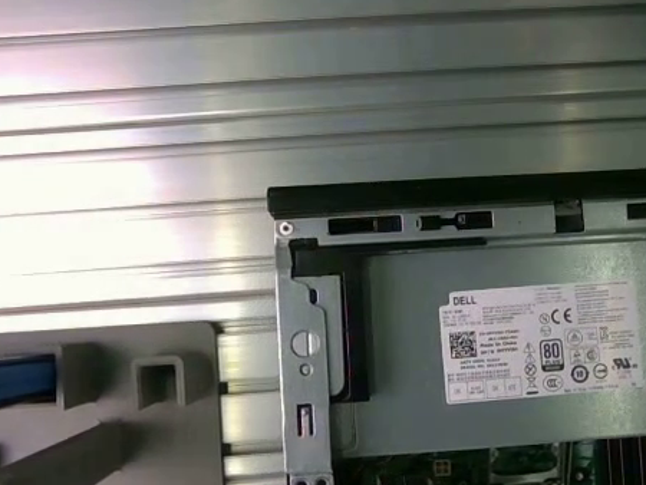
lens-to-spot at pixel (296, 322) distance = 20.1 cm
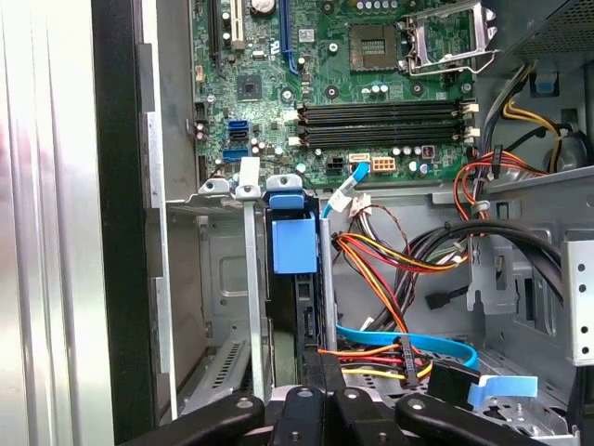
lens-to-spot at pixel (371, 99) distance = 32.8 cm
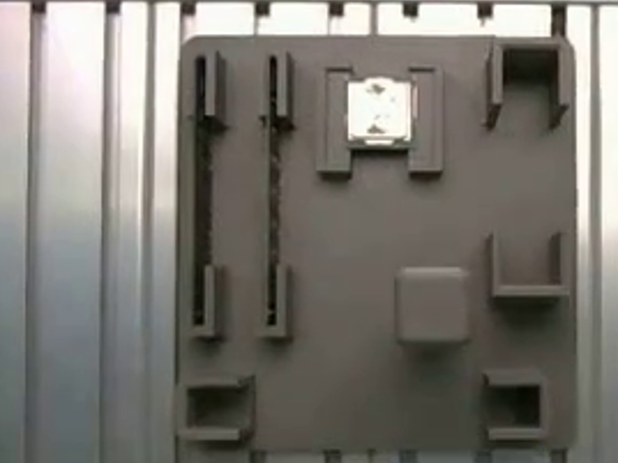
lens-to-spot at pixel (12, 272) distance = 51.7 cm
